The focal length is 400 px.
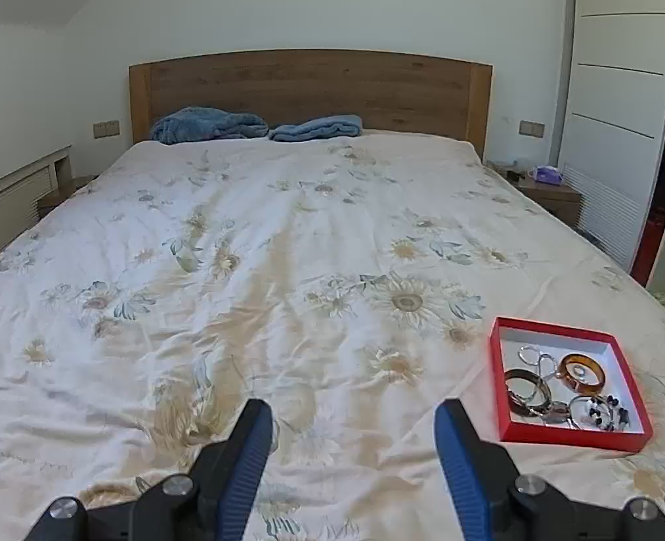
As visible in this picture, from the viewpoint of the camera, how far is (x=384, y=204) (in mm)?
1085

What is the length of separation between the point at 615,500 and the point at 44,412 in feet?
2.17

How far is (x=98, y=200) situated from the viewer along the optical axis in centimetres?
117.9

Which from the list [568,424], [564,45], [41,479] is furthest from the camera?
[564,45]

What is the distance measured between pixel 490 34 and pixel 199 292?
2.02m

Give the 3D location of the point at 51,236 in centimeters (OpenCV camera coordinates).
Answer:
(-80.1, -11.3, 94.6)

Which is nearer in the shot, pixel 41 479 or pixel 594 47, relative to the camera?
pixel 41 479

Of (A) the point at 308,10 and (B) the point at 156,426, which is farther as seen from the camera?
(A) the point at 308,10

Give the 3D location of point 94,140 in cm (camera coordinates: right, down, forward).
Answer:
(-134.8, -75.7, 192.2)

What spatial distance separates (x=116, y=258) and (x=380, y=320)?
1.940ft

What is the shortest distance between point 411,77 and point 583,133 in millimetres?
969

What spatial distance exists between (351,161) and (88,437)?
50.72 inches

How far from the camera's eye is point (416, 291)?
67.4cm

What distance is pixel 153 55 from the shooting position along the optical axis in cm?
174.2

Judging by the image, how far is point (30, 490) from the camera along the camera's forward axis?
0.29m

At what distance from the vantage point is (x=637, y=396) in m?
0.40

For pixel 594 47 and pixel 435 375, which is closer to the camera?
pixel 435 375

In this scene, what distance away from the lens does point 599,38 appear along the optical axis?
4.875 feet

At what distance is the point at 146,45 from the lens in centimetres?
171.0

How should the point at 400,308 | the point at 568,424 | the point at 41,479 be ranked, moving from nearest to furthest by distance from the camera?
the point at 41,479
the point at 568,424
the point at 400,308

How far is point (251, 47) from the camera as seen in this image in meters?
1.78

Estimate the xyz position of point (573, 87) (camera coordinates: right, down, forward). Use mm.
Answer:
(1319, -1055, 1798)

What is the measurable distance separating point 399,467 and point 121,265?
2.229ft
